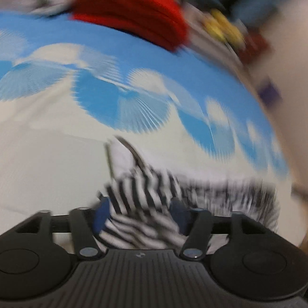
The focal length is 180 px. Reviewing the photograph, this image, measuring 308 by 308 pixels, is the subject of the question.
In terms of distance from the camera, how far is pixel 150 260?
0.06 m

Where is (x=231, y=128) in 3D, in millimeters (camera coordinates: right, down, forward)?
(282, -93, 582)

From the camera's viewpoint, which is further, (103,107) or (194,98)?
(194,98)

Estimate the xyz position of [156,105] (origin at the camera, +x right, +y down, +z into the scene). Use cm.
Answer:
(0.7, -11.6, 40.6)

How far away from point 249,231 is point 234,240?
0.02m

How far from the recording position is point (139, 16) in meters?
0.55

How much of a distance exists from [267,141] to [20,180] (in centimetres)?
96.7

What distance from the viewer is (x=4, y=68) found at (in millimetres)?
226

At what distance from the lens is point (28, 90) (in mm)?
240

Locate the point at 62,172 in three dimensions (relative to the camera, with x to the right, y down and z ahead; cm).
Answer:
(-12.5, 2.5, 21.5)

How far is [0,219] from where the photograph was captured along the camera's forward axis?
0.452ft

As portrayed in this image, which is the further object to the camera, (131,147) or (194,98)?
(194,98)

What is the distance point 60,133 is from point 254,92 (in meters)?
1.42

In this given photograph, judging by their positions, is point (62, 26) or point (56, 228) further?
point (62, 26)

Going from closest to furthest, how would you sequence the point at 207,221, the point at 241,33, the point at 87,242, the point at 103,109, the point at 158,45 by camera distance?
the point at 87,242 < the point at 207,221 < the point at 103,109 < the point at 158,45 < the point at 241,33

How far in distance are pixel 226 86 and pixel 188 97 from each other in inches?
17.97

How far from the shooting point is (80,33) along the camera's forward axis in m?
0.42

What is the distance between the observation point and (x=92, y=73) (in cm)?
34.6

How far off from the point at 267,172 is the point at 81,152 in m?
0.66

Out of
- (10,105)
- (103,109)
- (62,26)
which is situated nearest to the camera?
(10,105)

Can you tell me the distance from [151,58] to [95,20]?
11.54 inches

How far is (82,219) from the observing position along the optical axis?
8.1cm

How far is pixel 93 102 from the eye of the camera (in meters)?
0.31
